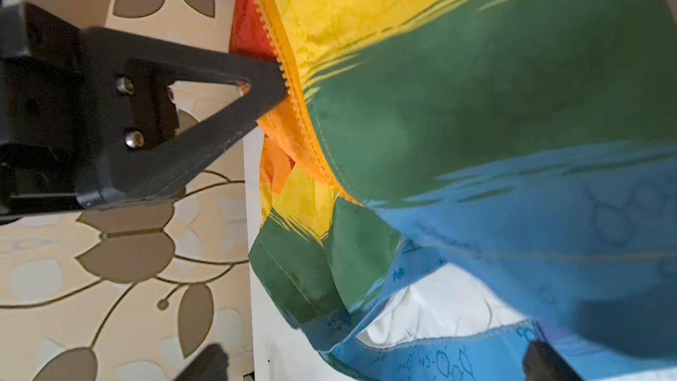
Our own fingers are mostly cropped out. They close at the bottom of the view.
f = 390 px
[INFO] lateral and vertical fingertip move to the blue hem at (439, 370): right by 32 mm and down by 93 mm
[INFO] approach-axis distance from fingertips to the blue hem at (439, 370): 63 mm
